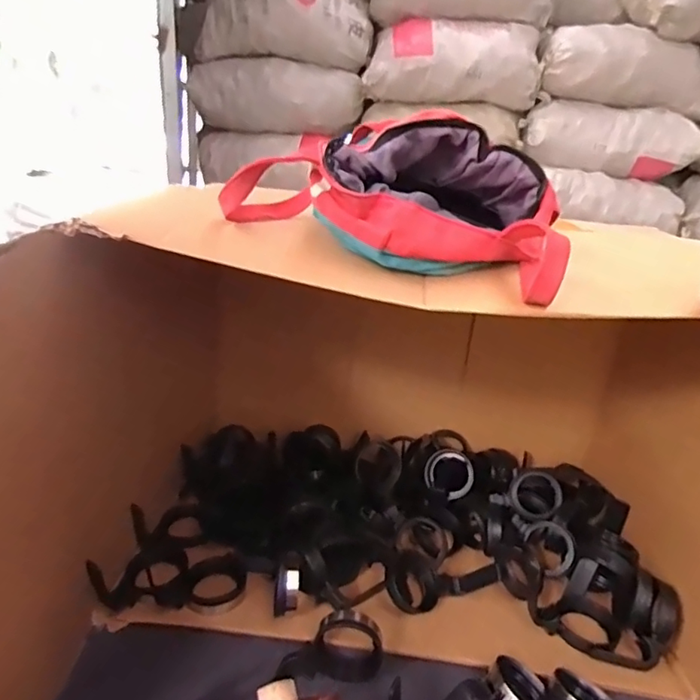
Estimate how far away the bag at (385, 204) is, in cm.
50.4
